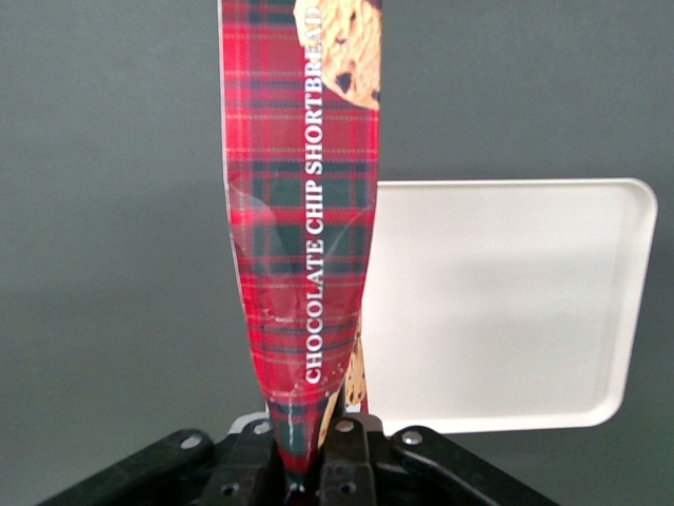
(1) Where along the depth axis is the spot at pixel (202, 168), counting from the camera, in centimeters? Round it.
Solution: Approximately 38 cm
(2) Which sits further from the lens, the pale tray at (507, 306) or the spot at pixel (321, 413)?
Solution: The pale tray at (507, 306)
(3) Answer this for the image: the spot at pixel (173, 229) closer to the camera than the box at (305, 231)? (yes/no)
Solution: No
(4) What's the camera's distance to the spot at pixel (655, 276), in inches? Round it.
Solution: Approximately 17 in
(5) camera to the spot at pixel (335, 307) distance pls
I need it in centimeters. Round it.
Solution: Approximately 9 cm
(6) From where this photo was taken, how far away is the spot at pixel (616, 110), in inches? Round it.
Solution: Approximately 15 in
